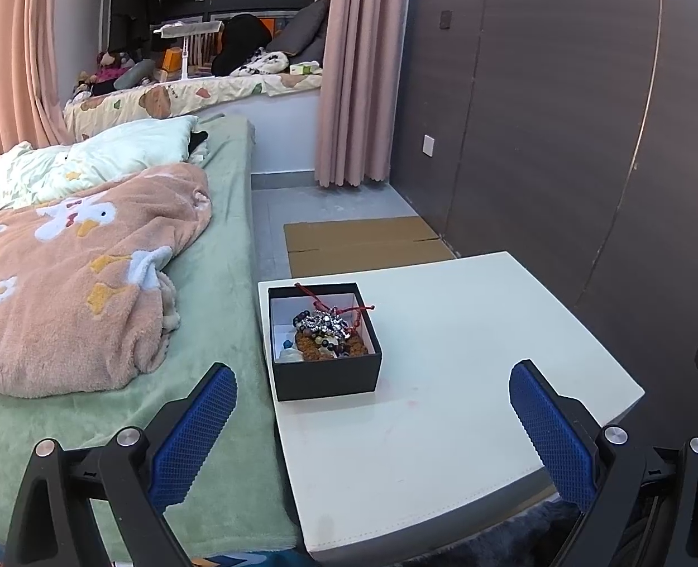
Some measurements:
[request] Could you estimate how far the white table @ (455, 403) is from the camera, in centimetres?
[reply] approximately 34.6 cm
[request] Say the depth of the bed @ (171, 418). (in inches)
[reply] approximately 3.1 in
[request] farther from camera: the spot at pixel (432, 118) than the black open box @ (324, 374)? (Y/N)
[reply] Y
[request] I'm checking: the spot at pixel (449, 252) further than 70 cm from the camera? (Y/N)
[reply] Y
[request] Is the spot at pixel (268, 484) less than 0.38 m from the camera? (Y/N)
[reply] Y
